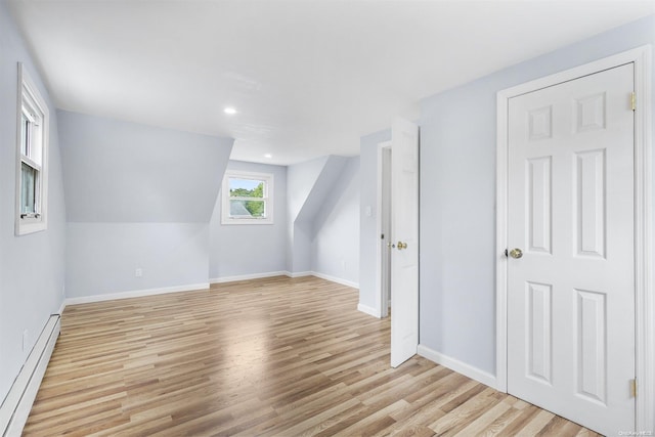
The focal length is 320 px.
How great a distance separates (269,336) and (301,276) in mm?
3212

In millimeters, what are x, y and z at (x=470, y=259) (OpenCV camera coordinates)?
(1122, 322, 2492)

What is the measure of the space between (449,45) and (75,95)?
10.5 feet

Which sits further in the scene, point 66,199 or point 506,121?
point 66,199

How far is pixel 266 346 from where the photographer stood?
9.86 ft

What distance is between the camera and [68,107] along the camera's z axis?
10.7ft

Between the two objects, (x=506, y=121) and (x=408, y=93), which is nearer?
(x=506, y=121)

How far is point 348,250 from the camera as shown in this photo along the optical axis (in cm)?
574

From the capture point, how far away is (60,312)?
3.87m

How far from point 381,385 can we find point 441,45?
2357 mm

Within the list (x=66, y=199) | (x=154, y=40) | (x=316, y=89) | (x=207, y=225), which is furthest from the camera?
(x=207, y=225)

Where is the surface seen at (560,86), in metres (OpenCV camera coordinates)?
(1.47, -0.83, 2.01)

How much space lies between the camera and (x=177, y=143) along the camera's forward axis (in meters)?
4.07

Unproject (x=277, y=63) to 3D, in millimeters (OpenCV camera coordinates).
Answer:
(-351, -1093, 2244)

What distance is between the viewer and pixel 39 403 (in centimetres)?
205

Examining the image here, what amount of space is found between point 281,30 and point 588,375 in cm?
271

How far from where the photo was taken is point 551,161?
2.04 meters

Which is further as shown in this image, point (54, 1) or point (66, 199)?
point (66, 199)

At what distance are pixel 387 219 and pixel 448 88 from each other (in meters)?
1.82

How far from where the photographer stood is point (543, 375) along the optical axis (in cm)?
207

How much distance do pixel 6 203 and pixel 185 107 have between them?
1777 millimetres

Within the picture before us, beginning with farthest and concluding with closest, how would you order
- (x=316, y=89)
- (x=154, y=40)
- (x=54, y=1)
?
(x=316, y=89) → (x=154, y=40) → (x=54, y=1)

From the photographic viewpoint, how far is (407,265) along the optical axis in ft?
9.00
